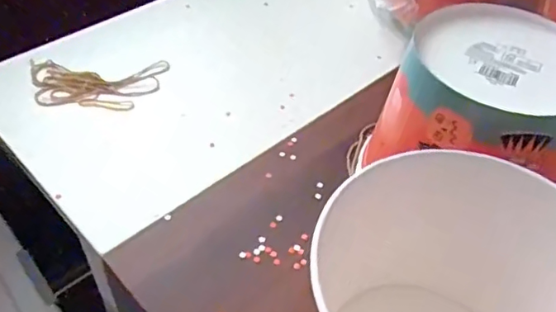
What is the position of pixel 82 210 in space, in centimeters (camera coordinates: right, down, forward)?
(-16.5, 4.6, 45.3)

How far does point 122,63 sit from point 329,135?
0.248 metres

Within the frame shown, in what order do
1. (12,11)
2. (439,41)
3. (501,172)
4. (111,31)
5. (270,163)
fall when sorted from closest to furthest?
(501,172) → (439,41) → (270,163) → (111,31) → (12,11)

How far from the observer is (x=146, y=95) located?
0.568m

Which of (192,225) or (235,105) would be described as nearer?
(192,225)

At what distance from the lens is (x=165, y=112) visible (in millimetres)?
548

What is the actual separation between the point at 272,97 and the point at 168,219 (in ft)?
0.601

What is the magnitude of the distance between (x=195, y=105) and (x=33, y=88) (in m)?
0.174

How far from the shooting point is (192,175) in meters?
0.486

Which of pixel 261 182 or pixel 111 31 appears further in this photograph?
pixel 111 31

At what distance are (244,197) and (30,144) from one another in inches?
8.48

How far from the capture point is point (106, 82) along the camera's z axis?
1.862 feet

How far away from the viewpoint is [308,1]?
0.714 m

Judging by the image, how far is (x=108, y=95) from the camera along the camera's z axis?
0.562 metres

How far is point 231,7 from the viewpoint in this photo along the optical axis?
697mm

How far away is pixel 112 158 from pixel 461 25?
1.065 ft

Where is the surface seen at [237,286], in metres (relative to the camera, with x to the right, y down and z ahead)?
(-0.031, 0.099, 0.409)

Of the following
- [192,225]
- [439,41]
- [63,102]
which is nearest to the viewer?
[439,41]

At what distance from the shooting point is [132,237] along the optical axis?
0.437 m

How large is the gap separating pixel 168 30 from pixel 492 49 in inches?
15.64

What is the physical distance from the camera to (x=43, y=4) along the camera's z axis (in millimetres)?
947

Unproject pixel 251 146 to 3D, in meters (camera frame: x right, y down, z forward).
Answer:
(-0.025, -0.009, 0.515)

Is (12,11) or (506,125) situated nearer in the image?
(506,125)
